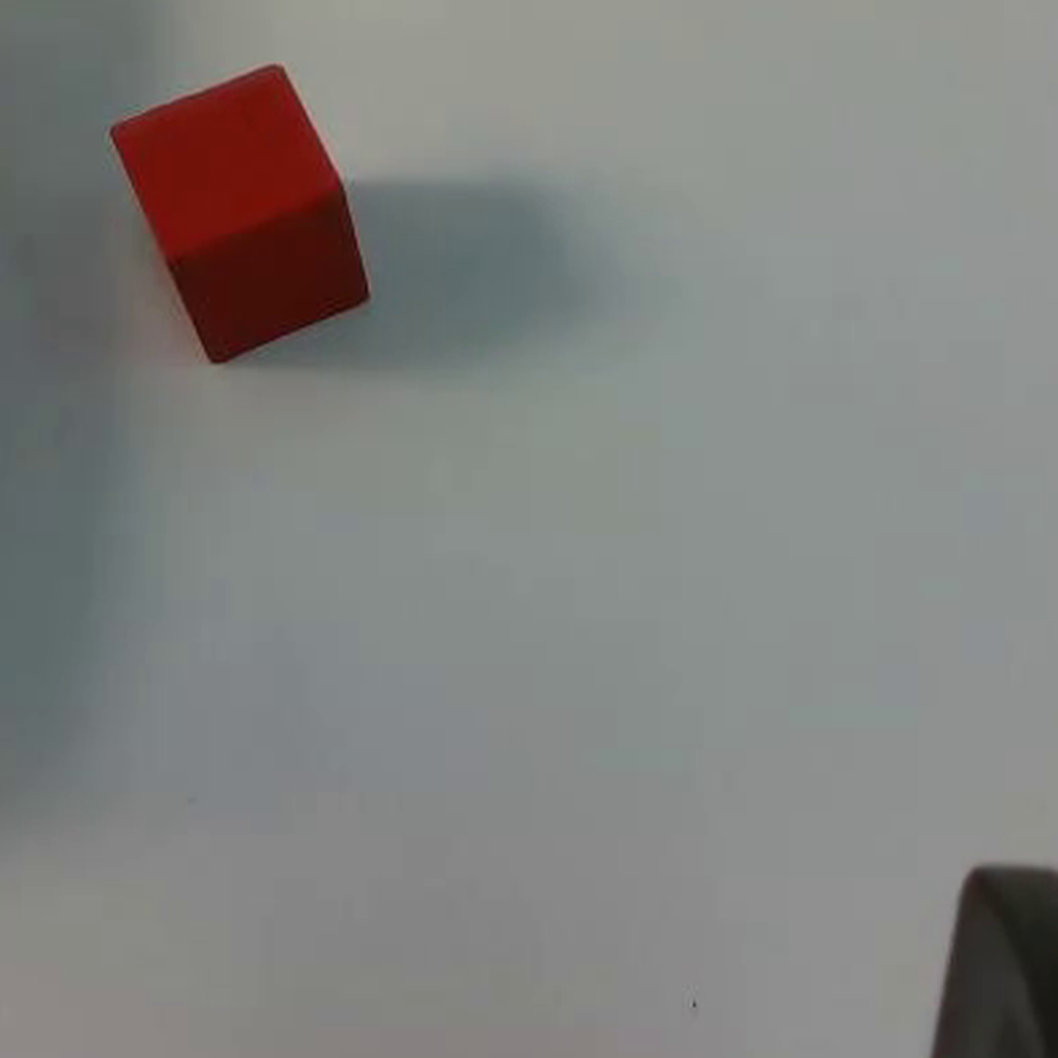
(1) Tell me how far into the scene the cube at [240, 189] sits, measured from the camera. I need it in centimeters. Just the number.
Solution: 41.6
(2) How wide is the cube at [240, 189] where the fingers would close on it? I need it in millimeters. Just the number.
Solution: 48
